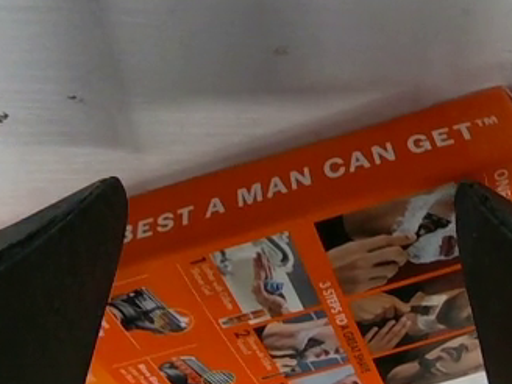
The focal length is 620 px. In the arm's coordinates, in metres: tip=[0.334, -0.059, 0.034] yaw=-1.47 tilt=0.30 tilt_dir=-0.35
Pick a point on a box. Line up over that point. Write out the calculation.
Box: at (288, 289)
Going straight down, the gripper lands at: (285, 134)
Gap right in the image: about -0.002 m
Gap up in the image: about -0.036 m
Image right, in the arm's axes = (cos(yaw), sin(yaw)) = (cos(-1.47), sin(-1.47)) = (0.101, -0.995)
Image up, in the arm's axes = (-sin(yaw), cos(yaw)) = (0.995, 0.101)
Move = gap right * image right + gap up * image up = -0.002 * (0.101, -0.995) + (-0.036) * (0.995, 0.101) = (-0.036, -0.002) m
New position = tip + move = (0.334, -0.059) + (-0.036, -0.002) = (0.298, -0.061) m
Length of the move = sqrt((-0.036)^2 + (-0.002)^2) = 0.036 m
Lined up to begin with (within 0.02 m)? 0.036 >= 0.02, so no
